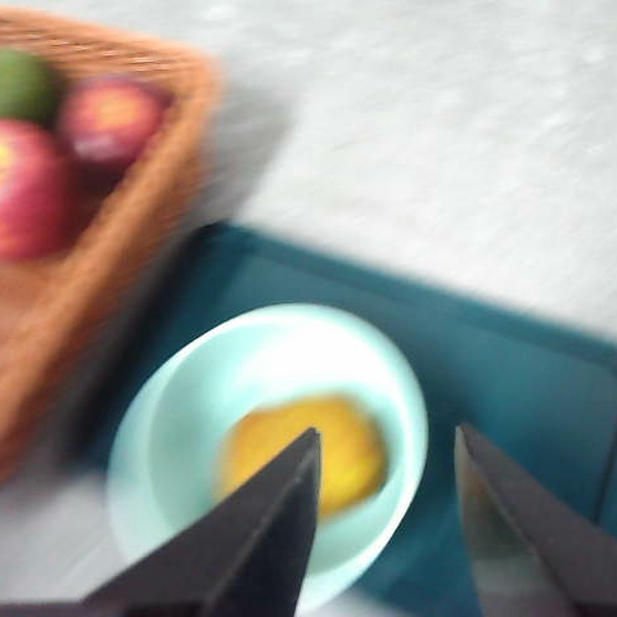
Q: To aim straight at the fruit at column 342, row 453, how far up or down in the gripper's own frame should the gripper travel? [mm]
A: Down by 73 millimetres
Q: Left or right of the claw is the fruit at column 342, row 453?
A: Left
